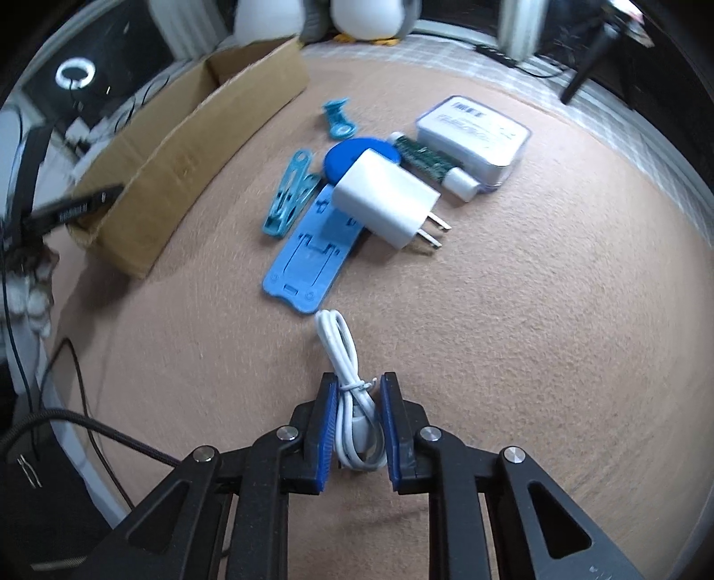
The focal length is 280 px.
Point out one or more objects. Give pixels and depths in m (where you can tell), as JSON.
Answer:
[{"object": "bundled white cable", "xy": [353, 401]}, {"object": "blue phone stand", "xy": [312, 258], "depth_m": 0.148}]

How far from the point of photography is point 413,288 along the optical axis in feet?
0.468

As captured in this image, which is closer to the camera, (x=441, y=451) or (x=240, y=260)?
(x=441, y=451)

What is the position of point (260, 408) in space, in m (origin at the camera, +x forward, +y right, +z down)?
(0.133, -0.052, 0.053)

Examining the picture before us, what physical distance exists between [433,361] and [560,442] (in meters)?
0.090

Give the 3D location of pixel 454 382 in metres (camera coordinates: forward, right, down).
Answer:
(0.126, 0.047, 0.036)

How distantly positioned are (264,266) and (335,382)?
0.086 m

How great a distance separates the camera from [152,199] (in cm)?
13.7

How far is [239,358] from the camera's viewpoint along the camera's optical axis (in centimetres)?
14.2

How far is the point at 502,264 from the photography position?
141 millimetres

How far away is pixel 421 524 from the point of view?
0.348 ft

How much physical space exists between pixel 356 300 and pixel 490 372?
79 mm

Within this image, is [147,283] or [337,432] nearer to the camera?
[337,432]

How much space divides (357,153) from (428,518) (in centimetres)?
21.6

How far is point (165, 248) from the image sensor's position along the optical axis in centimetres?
17.4

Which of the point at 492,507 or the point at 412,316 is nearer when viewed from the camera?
the point at 492,507

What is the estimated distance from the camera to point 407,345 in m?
0.134

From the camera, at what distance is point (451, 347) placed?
131mm
